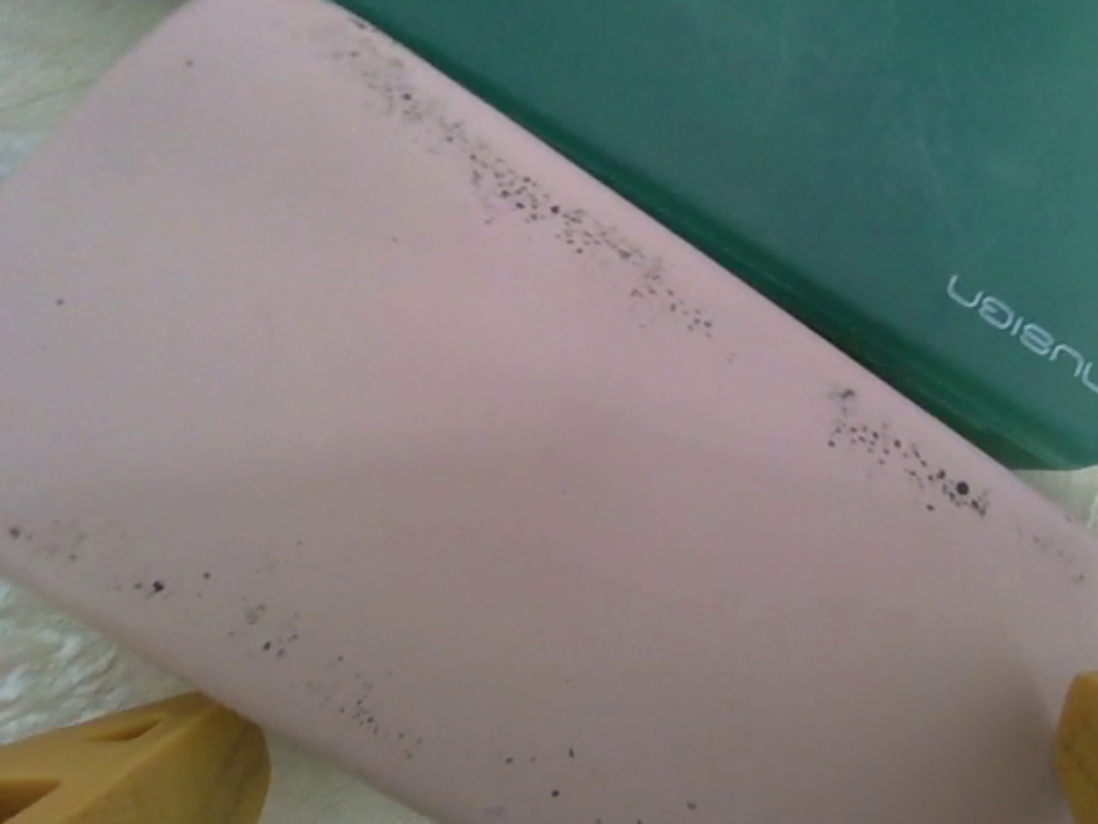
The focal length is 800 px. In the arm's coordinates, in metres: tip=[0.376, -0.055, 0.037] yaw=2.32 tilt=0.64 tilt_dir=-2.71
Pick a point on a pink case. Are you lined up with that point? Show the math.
Pink case: pixel (573, 555)
Where the gripper would land if it went straight down: (652, 717)
Error right in the picture: about -0.011 m
Error up in the picture: about 0.019 m
Picture right, in the arm's axes = (cos(yaw), sin(yaw)) = (cos(2.32), sin(2.32)) = (-0.681, 0.732)
Picture up, in the arm's axes = (-sin(yaw), cos(yaw)) = (-0.732, -0.681)
Move = error right * picture right + error up * picture up = -0.011 * (-0.681, 0.732) + 0.019 * (-0.732, -0.681) = (-0.006, -0.021) m
Target = tip + move = (0.376, -0.055) + (-0.006, -0.021) = (0.370, -0.076) m
Distance to move = sqrt((-0.006)^2 + (-0.021)^2) = 0.022 m
Lined up (within 0.02 m)? 0.022 >= 0.02, so no
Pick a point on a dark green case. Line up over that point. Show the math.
Dark green case: pixel (818, 166)
Where the gripper would land if it went straight down: (652, 717)
Error right in the picture: about 0.021 m
Error up in the picture: about 0.069 m
Picture right, in the arm's axes = (cos(yaw), sin(yaw)) = (cos(2.32), sin(2.32)) = (-0.681, 0.732)
Picture up, in the arm's axes = (-sin(yaw), cos(yaw)) = (-0.732, -0.681)
Move = error right * picture right + error up * picture up = 0.021 * (-0.681, 0.732) + 0.069 * (-0.732, -0.681) = (-0.065, -0.032) m
Target = tip + move = (0.376, -0.055) + (-0.065, -0.032) = (0.311, -0.087) m
Distance to move = sqrt((-0.065)^2 + (-0.032)^2) = 0.072 m
Lined up to begin with (within 0.02 m)? 0.072 >= 0.02, so no
